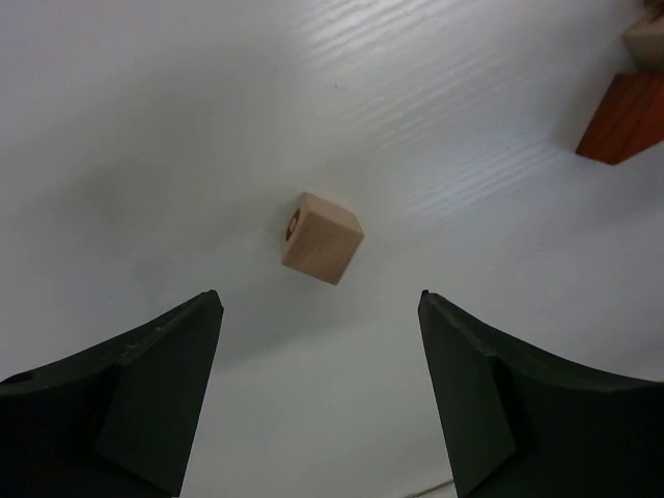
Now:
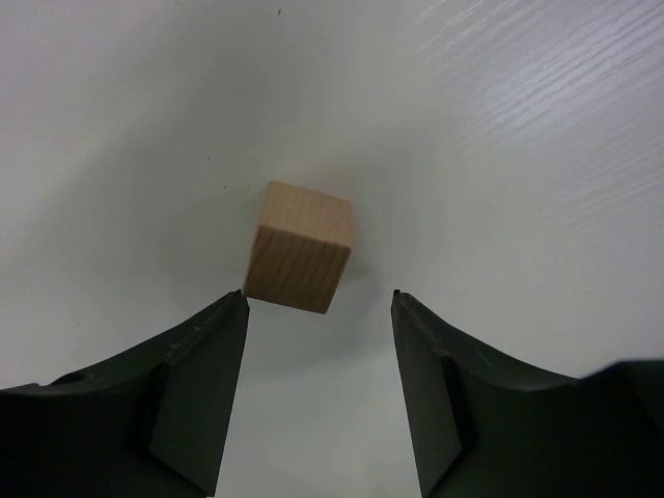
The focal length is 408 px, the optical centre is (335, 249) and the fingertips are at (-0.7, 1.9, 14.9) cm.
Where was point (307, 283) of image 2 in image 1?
[328, 260]
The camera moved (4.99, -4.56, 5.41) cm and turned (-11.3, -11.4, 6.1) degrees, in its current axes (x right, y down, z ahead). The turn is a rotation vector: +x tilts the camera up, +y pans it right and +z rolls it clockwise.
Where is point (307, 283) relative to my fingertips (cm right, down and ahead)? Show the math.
Match in image 1: (328, 260)
Lens distortion: small
Without the rotation = (328, 260) rotated by (11.3, 11.4, -6.1) degrees = (407, 174)
Shift in y = 174 - 283 = -109 px
Pixels from centre = 174 - 249 = -75 px
Depth = (focal length * move down - pixels from centre * move ahead) / shift = (408 * (-4.56) - (-75) * 5.41) / (-109) = (-1860.48 - (-405.75)) / (-109) = -1454.73 / (-109) = 13.3 cm
Right of the camera = (x - centre x) * depth / focal length = (307 - 335) * 13.3 / 408 = -0.9 cm
Down from the camera = (y - centre y) * depth / focal length = (283 - 249) * 13.3 / 408 = 1.1 cm
Offset = (right, down, depth) - fingertips = (-0.9, 1.1, 13.3) - (-0.7, 1.9, 14.9) = (-0.2, -0.8, -1.6) cm
Between the fingers? maybe
